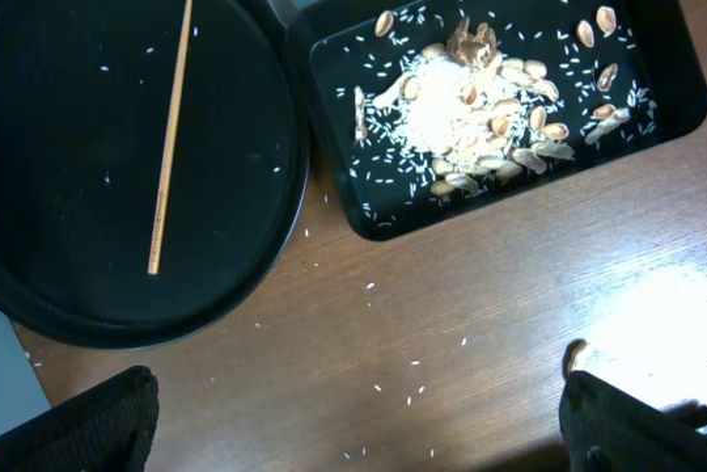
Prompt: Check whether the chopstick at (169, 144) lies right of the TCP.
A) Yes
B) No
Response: B

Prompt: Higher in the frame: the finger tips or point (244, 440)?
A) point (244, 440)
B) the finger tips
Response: B

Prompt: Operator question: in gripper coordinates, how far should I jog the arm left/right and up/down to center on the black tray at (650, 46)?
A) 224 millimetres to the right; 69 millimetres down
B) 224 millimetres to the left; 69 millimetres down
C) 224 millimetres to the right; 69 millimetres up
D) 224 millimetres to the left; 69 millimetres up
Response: C

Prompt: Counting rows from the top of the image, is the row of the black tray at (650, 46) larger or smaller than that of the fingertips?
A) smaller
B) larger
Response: A

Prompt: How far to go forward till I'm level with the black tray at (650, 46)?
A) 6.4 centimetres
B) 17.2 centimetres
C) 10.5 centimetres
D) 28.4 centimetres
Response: D

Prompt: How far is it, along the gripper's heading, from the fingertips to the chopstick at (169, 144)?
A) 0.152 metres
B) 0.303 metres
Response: B

